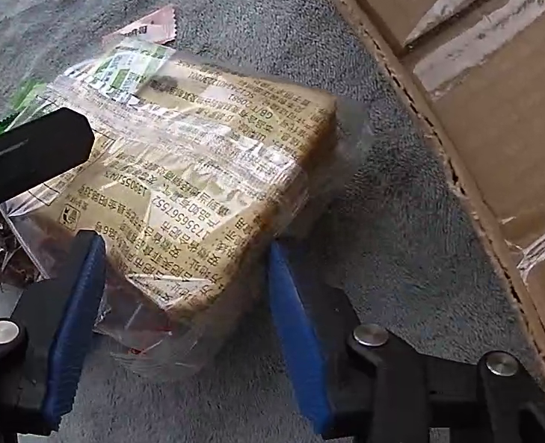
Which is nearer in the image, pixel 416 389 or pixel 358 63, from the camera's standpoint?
pixel 416 389

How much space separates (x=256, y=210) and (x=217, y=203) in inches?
0.41

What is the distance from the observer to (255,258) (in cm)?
11.8

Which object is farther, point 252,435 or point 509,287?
point 252,435

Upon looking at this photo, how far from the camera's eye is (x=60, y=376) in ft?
0.237

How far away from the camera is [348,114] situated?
0.159 meters

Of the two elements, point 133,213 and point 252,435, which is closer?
point 133,213

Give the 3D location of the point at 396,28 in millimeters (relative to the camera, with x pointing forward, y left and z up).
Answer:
(158, -49, 69)

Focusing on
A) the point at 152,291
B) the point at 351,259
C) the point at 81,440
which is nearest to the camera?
the point at 152,291

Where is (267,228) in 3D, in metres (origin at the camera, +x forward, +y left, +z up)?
(0.119, 0.001, -0.002)

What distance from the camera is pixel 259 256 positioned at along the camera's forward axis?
0.392 ft

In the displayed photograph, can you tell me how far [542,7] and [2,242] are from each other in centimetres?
25.7

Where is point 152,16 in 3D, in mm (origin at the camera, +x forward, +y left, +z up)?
(213, 60, 104)

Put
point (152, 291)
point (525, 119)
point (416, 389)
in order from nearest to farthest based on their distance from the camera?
point (416, 389) < point (152, 291) < point (525, 119)

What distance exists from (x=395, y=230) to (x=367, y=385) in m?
0.087

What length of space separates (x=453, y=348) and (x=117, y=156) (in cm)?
12.5

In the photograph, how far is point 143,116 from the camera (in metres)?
0.135

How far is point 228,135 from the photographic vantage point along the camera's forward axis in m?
0.128

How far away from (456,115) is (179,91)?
94 mm

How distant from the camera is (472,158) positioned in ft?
0.472

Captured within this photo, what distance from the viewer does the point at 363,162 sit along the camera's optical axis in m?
0.163

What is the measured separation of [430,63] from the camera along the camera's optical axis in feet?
0.499

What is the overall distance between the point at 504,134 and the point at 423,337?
0.071m
